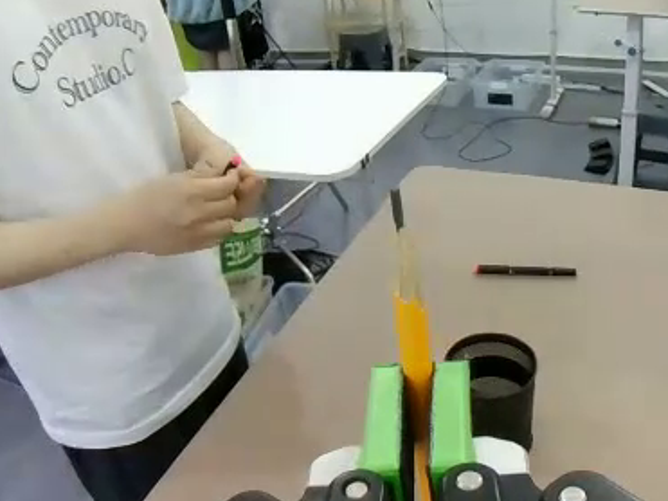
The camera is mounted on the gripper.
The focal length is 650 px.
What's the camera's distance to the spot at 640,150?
2.763 m
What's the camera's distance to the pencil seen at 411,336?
0.144 m
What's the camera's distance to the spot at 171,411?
0.803 m
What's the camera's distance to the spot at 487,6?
4.134 m
